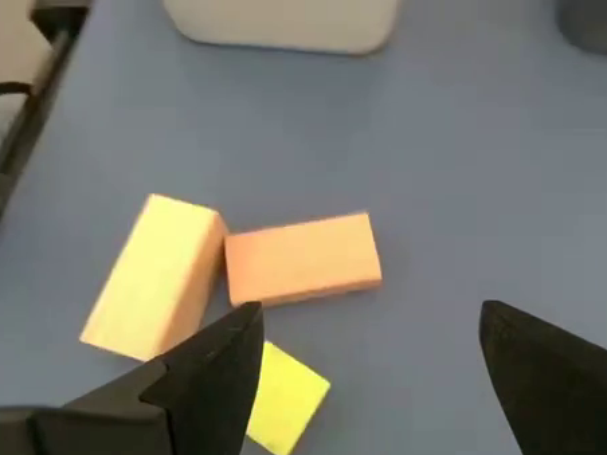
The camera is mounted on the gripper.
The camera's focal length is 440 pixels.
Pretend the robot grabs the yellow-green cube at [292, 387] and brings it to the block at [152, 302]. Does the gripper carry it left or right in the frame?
Left.
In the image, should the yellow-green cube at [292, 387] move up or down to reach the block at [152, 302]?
Up.
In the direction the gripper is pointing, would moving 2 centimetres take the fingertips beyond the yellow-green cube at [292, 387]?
No.
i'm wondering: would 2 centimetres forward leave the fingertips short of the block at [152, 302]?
Yes.
